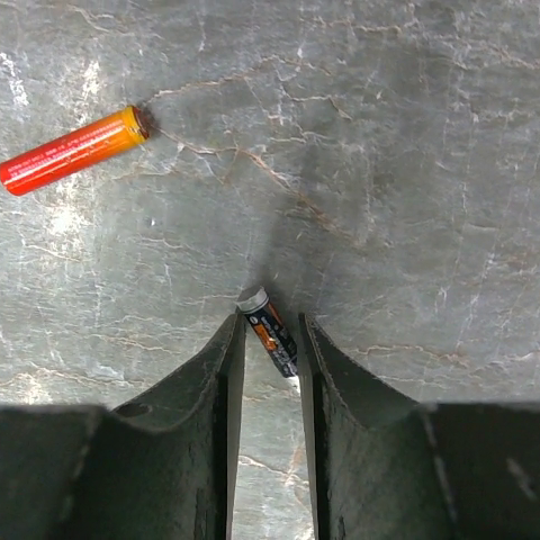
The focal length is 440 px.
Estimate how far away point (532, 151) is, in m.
0.14
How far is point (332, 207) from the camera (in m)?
0.14
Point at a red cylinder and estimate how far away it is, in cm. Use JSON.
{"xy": [46, 163], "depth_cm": 12.2}
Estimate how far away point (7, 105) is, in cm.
12.4
